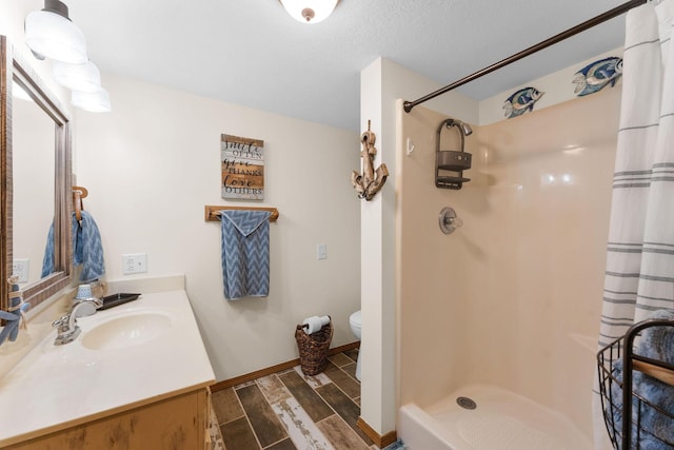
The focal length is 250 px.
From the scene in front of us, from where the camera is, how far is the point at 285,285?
7.29ft

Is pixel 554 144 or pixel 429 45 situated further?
pixel 554 144

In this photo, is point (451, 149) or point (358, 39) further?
point (451, 149)

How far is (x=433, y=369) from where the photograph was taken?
1.64 m

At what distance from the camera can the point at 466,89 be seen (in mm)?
1790

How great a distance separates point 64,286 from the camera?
1.21m

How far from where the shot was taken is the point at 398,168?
4.86 feet

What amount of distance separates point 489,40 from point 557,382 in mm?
2039

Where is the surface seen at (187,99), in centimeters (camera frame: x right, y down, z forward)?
(-107, -90, 182)

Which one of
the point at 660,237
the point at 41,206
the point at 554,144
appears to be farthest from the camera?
the point at 554,144

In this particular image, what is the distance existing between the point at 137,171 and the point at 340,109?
1.53m

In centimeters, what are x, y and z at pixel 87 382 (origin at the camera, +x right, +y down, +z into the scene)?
(-74, 46, 75)

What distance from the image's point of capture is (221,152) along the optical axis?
6.30ft

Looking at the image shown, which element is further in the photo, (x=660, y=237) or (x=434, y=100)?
(x=434, y=100)

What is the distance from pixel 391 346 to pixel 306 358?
0.95m

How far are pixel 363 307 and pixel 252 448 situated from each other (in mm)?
1005

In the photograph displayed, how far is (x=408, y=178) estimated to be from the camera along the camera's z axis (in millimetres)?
1508

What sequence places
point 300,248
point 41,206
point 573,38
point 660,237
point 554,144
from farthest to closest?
1. point 300,248
2. point 554,144
3. point 573,38
4. point 41,206
5. point 660,237

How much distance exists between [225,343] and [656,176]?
2371 millimetres

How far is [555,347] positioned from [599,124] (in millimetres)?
1356

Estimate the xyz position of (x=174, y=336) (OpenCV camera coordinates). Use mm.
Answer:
(-657, 451, 1023)

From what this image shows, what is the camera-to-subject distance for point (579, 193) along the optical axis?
1.53 metres

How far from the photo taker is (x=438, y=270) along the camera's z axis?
1.67 m
